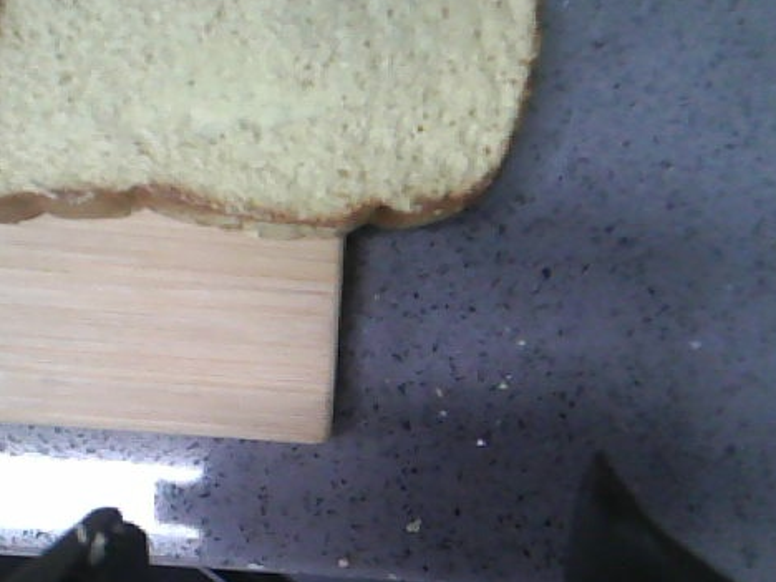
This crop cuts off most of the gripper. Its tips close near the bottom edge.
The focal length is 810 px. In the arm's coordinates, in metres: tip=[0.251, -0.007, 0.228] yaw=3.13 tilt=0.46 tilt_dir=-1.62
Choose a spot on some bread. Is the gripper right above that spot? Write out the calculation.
Bread: pixel (271, 95)
Going straight down, the gripper lands at: (348, 492)
Gap right in the image ≈ -0.018 m
Gap up in the image ≈ 0.103 m
Image right, in the arm's axes = (cos(yaw), sin(yaw)) = (cos(3.13), sin(3.13)) = (-1.000, 0.012)
Image up, in the arm's axes = (-sin(yaw), cos(yaw)) = (-0.012, -1.000)
Move = gap right × image right + gap up × image up = -0.018 × (-1.000, 0.012) + 0.103 × (-0.012, -1.000) = (0.017, -0.103) m
Goal = tip + move = (0.251, -0.007) + (0.017, -0.103) = (0.268, -0.110) m
Distance to move = √(0.017² + (-0.103)²) = 0.104 m
Lined up (within 0.02 m)? 0.104 ≥ 0.02, so no
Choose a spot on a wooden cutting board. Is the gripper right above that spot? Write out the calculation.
Wooden cutting board: pixel (146, 322)
Going straight down, the gripper lands at: (348, 492)
Gap right in the image ≈ -0.054 m
Gap up in the image ≈ 0.047 m
Image right, in the arm's axes = (cos(yaw), sin(yaw)) = (cos(3.13), sin(3.13)) = (-1.000, 0.012)
Image up, in the arm's axes = (-sin(yaw), cos(yaw)) = (-0.012, -1.000)
Move = gap right × image right + gap up × image up = -0.054 × (-1.000, 0.012) + 0.047 × (-0.012, -1.000) = (0.053, -0.048) m
Goal = tip + move = (0.251, -0.007) + (0.053, -0.048) = (0.304, -0.055) m
Distance to move = √(0.053² + (-0.048)²) = 0.072 m
Lined up (within 0.02 m)? 0.072 ≥ 0.02, so no
